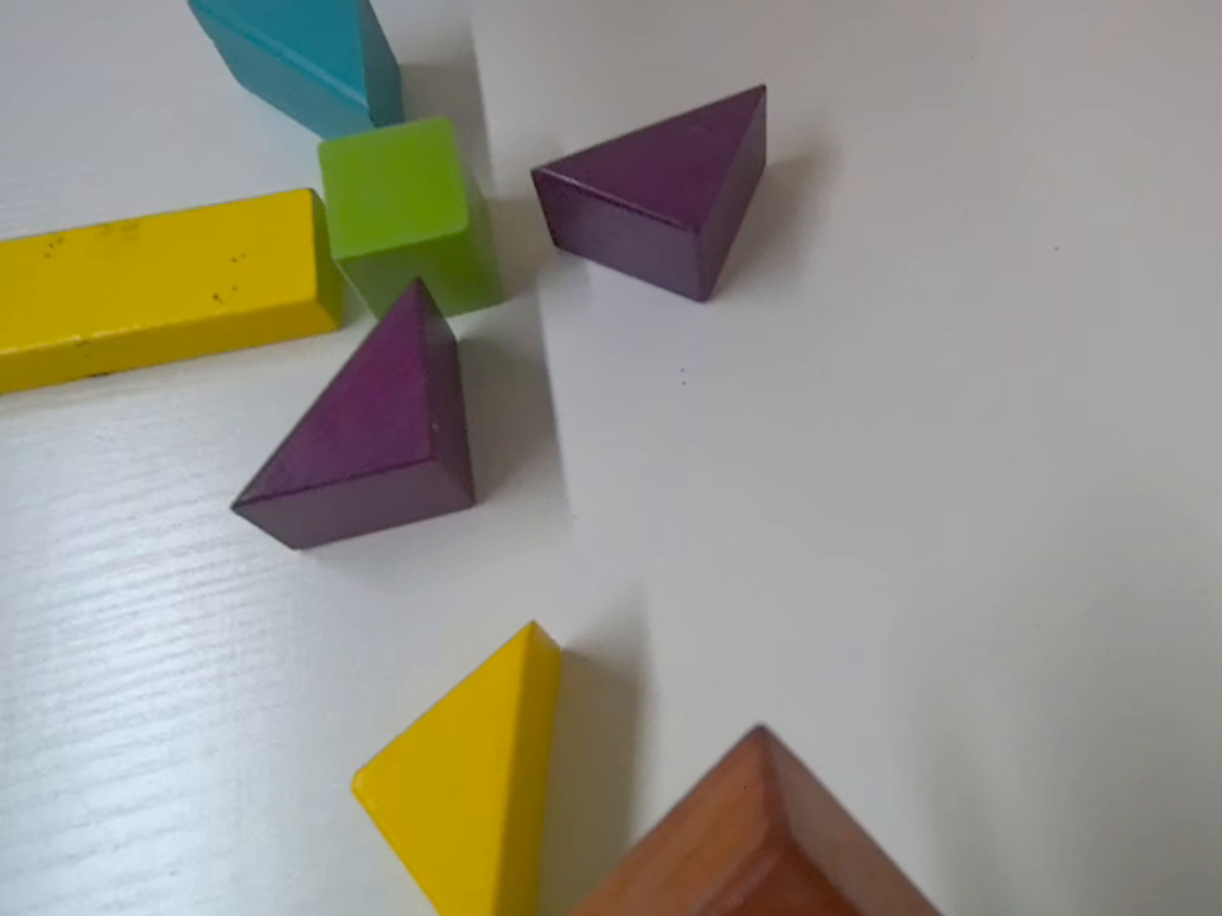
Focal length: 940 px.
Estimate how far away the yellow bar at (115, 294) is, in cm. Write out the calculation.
Real size ≈ 3.3 cm
Endpoints: (104, 225), (129, 369)
Size in pixels = √((129 − 104)² + (369 − 225)²) = 146 px
Distance from the camera = focal length × real size ÷ size in pixels = 940 × 3.3 ÷ 146 = 21.2 cm
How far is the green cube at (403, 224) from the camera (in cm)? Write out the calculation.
Real size ≈ 3.4 cm
Endpoints: (328, 239), (485, 208)
Size in pixels = √((485 − 328)² + (239 − 208)²) = 160 px
Distance from the camera = focal length × real size ÷ size in pixels = 940 × 3.4 ÷ 160 = 20.0 cm
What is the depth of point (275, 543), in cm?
21.1
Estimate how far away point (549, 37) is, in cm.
25.6
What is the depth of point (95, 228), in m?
0.22
